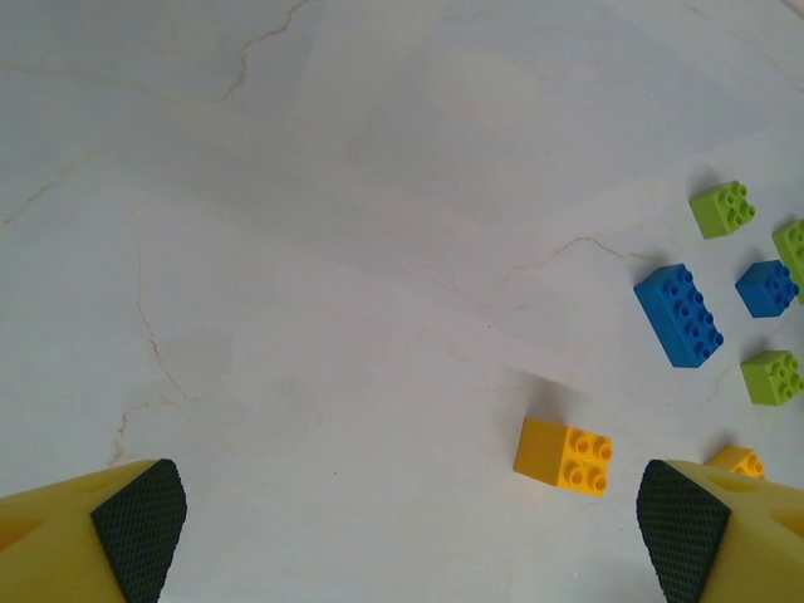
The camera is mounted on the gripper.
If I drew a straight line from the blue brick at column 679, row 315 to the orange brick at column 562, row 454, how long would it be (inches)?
5
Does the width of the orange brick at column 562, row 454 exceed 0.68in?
yes
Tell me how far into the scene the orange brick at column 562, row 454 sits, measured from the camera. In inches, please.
10
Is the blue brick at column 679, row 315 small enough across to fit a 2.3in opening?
yes
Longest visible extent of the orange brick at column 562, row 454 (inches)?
2
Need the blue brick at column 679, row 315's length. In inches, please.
3
